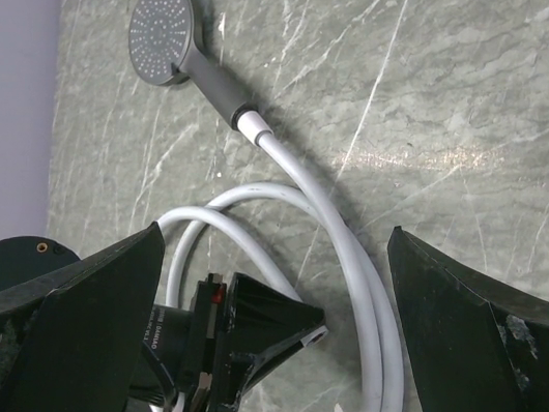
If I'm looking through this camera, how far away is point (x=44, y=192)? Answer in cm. 81.6cm
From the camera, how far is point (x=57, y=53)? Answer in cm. 77.8cm
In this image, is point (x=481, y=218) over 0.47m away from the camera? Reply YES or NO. NO
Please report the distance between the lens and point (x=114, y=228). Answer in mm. 593mm
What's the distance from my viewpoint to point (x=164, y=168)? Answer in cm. 50.5cm
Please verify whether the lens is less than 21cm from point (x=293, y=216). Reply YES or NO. NO
